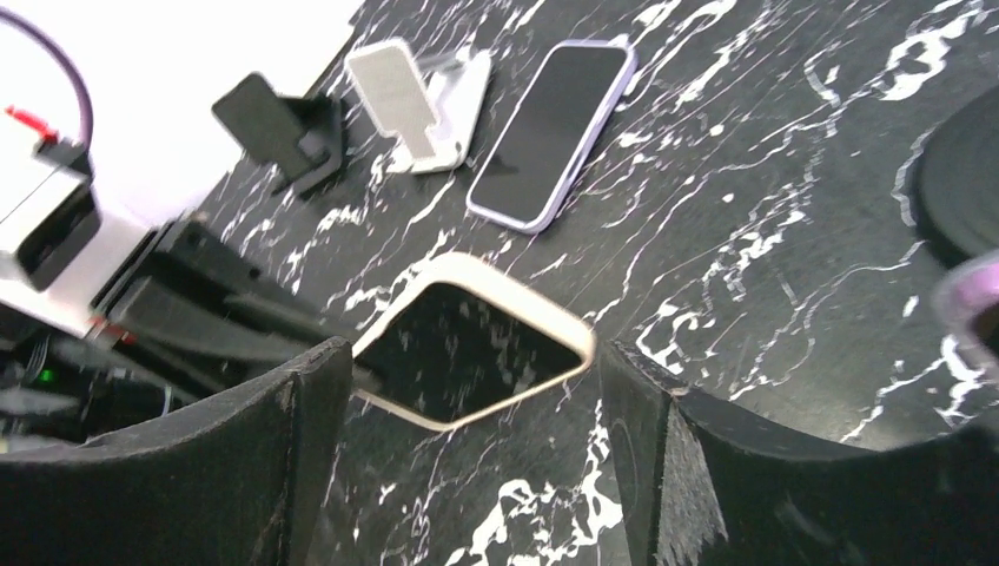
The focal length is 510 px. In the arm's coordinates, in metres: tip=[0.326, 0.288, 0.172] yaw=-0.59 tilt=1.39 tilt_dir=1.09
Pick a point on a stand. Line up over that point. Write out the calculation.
Stand: at (424, 112)
Going straight down, the gripper lands at: (638, 440)
Error right in the picture ≈ -0.112 m
Error up in the picture ≈ 0.248 m
Picture right, in the arm's axes = (cos(yaw), sin(yaw)) = (cos(-0.59), sin(-0.59)) = (0.831, -0.556)
Picture up, in the arm's axes = (-sin(yaw), cos(yaw)) = (0.556, 0.831)
Move = error right × picture right + error up × picture up = -0.112 × (0.831, -0.556) + 0.248 × (0.556, 0.831) = (0.045, 0.268) m
New position = tip + move = (0.326, 0.288) + (0.045, 0.268) = (0.371, 0.556) m
Distance to move = √(0.045² + 0.268²) = 0.272 m
Lined up before moving (within 0.02 m)? 0.272 ≥ 0.02, so no
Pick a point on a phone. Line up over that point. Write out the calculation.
Phone: at (535, 159)
Going straight down, the gripper lands at: (638, 440)
Error right in the picture ≈ -0.039 m
Error up in the picture ≈ 0.195 m
Picture right, in the arm's axes = (cos(yaw), sin(yaw)) = (cos(-0.59), sin(-0.59)) = (0.831, -0.556)
Picture up, in the arm's axes = (-sin(yaw), cos(yaw)) = (0.556, 0.831)
Move = error right × picture right + error up × picture up = -0.039 × (0.831, -0.556) + 0.195 × (0.556, 0.831) = (0.076, 0.184) m
New position = tip + move = (0.326, 0.288) + (0.076, 0.184) = (0.402, 0.472) m
Distance to move = √(0.076² + 0.184²) = 0.199 m
Lined up before moving (within 0.02 m)? 0.199 ≥ 0.02, so no
